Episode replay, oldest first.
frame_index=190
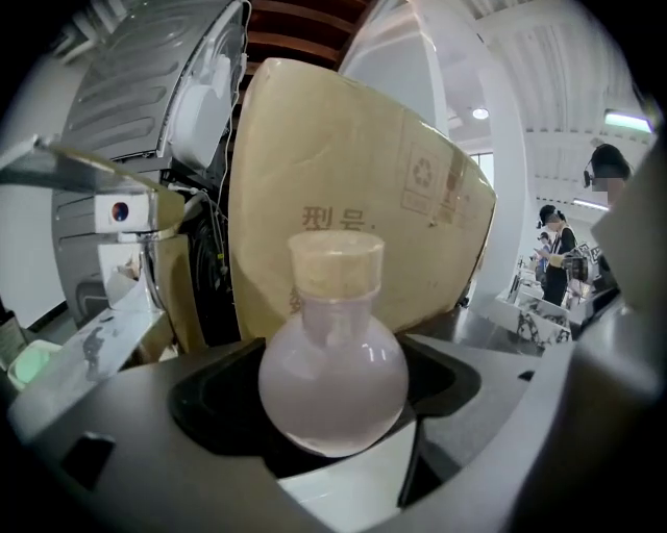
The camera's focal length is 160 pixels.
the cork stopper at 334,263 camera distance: 0.057 metres
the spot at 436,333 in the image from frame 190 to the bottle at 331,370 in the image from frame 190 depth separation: 0.172 metres
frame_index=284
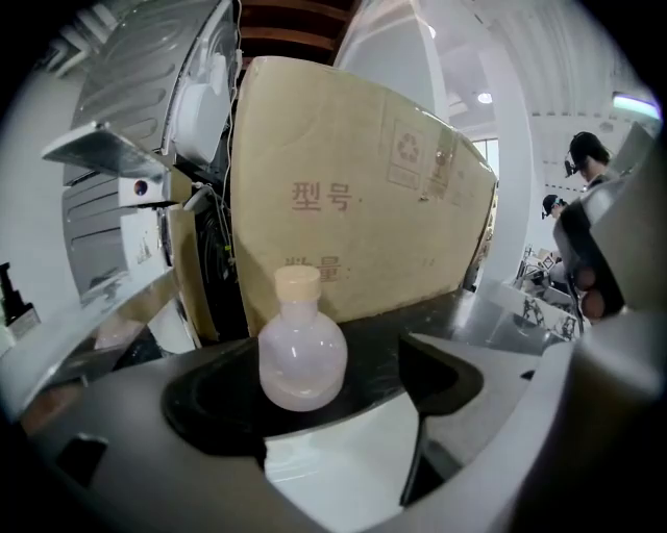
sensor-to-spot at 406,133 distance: 0.135 metres
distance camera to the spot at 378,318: 0.224 metres
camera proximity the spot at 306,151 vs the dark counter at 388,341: The spot at 306,151
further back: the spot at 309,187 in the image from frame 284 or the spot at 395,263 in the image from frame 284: The spot at 395,263 in the image from frame 284
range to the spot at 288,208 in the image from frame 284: 0.137 metres
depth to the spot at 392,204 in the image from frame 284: 0.168 metres
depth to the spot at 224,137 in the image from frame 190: 0.469 metres
